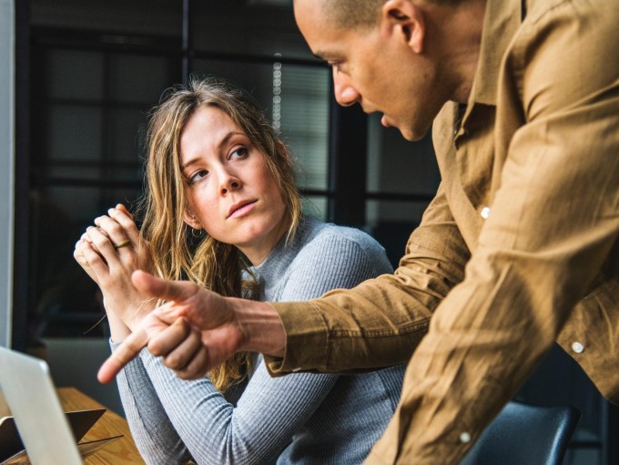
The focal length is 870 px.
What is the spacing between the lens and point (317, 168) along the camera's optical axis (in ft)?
12.2

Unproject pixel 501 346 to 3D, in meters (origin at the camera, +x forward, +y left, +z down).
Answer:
(0.80, -0.18, 0.10)

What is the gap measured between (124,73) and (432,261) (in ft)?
8.30

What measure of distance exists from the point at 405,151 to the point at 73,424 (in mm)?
2535

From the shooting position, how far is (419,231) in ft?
4.42

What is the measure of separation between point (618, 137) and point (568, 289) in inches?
5.9

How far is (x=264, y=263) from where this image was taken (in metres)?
1.81

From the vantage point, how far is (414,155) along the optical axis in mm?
3815

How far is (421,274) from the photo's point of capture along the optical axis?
128 centimetres

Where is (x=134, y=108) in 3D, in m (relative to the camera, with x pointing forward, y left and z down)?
(3.57, 0.71, -0.51)

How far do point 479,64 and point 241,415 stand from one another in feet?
2.50

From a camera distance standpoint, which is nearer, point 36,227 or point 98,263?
point 98,263

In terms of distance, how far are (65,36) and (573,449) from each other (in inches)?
106

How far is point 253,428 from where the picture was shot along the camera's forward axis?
1.46 m

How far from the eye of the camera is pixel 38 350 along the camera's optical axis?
3.47 metres

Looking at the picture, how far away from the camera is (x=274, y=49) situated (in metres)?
3.69

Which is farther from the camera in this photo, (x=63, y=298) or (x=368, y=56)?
(x=63, y=298)

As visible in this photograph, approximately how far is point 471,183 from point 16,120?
270cm

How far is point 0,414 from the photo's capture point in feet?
6.95

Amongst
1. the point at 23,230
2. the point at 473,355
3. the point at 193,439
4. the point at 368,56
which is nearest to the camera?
the point at 473,355

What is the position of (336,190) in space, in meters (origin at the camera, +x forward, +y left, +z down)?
(3.70, -0.11, -0.18)

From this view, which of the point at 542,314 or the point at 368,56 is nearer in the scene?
the point at 542,314

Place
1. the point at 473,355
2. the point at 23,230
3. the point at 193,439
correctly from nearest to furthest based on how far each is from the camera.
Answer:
1. the point at 473,355
2. the point at 193,439
3. the point at 23,230
